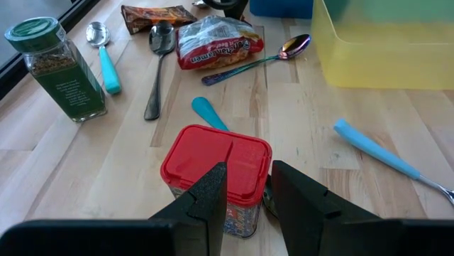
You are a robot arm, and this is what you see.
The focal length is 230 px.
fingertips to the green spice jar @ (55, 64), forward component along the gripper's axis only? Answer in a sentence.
I'd say 5.2 in.
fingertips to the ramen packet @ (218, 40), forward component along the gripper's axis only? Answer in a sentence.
I'd say 9.1 in.
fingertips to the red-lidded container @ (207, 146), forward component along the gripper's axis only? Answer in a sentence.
I'd say 1.6 in.
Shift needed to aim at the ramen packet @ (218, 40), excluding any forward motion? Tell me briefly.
Approximately 1.0 in left and 2.5 in up.
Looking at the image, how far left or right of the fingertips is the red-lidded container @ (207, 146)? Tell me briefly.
Should be 1.0 in left.
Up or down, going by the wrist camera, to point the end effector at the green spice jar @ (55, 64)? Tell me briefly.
Needs to go up.
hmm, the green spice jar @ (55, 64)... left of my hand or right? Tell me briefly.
Left, as far as I can tell.
